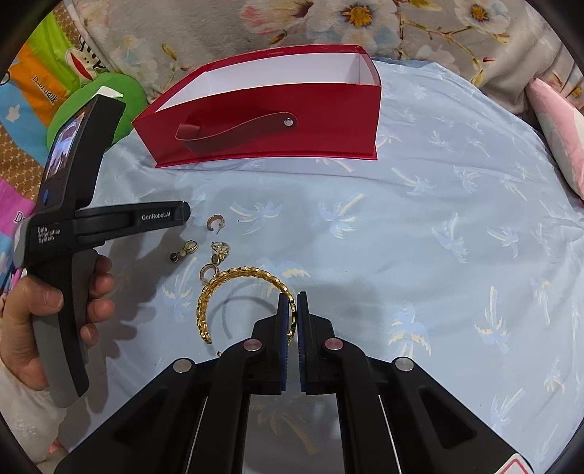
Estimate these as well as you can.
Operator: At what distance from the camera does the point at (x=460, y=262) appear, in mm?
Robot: I'd estimate 156 mm.
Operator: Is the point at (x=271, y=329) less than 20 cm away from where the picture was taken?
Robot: Yep.
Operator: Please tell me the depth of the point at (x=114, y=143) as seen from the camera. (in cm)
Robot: I'd estimate 46.1 cm.
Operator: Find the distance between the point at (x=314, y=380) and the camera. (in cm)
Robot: The depth is 6.6 cm.
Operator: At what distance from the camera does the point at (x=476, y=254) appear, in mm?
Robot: Roughly 156 mm.
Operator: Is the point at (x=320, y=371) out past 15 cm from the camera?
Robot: Nope.
